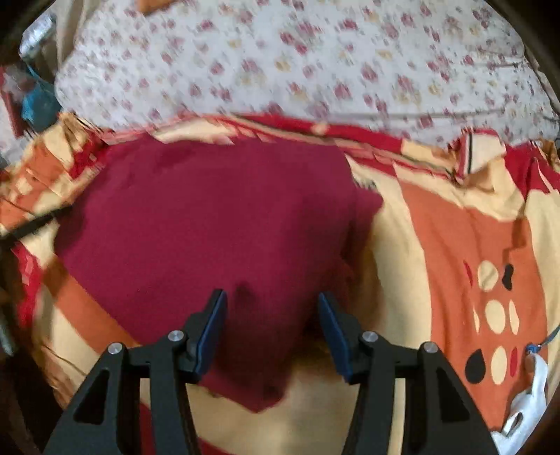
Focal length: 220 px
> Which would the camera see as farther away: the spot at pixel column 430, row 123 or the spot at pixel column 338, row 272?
The spot at pixel column 430, row 123, by depth.
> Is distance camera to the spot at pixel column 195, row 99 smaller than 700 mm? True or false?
True.
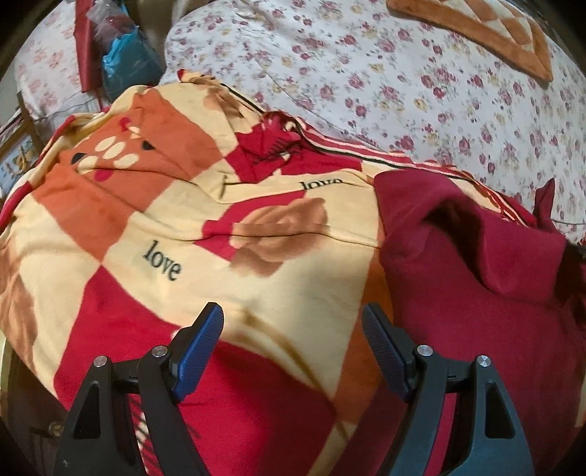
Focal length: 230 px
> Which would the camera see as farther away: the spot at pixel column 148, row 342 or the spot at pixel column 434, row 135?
The spot at pixel column 434, row 135, by depth.
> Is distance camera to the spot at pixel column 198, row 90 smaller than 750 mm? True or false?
True.
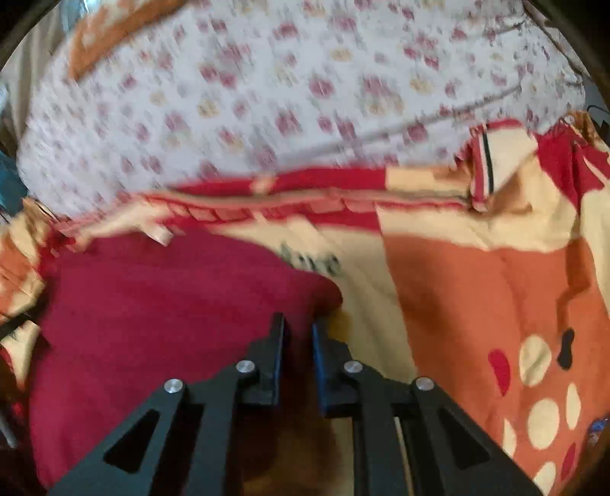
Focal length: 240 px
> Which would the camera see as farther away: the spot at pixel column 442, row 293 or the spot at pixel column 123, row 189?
The spot at pixel column 123, row 189, by depth.
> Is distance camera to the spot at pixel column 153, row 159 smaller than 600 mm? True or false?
True.
